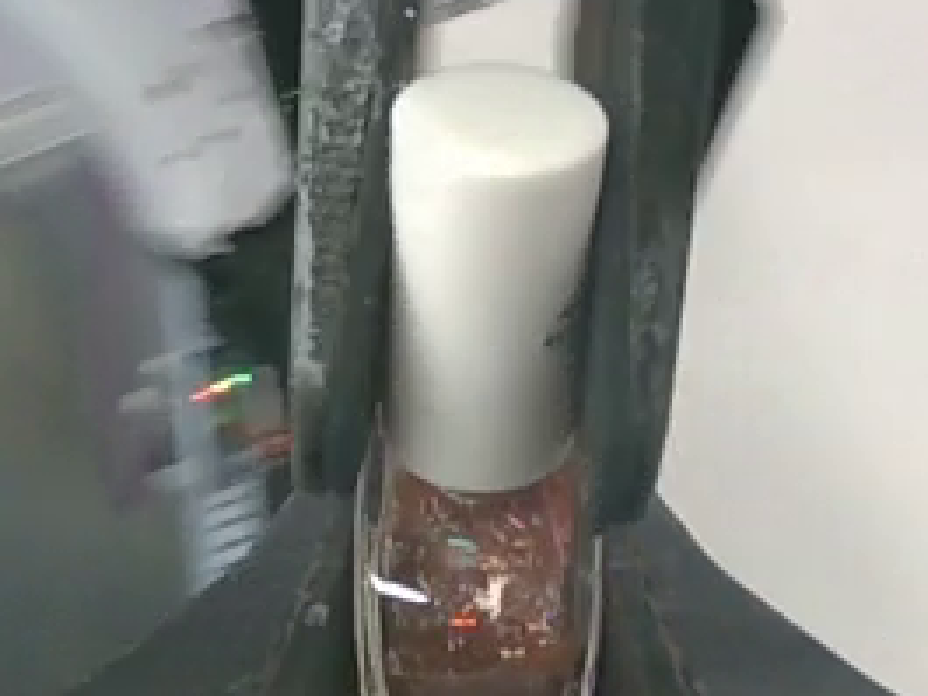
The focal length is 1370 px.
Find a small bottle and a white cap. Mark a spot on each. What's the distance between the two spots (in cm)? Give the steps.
Small bottle: pixel (478, 550), depth ~ 11.1 cm
White cap: pixel (495, 145), depth ~ 9.5 cm
Difference in the image plane ~ 3.1 cm
Depth difference = 11.1 - 9.5 = 1.6 cm
Distance = sqrt(difference in the image plane**2 + depth difference**2) = sqrt(3.1**2 + 1.6**2) = 3.5 cm
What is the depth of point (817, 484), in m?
0.58
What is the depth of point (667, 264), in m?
0.10
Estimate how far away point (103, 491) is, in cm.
68.6
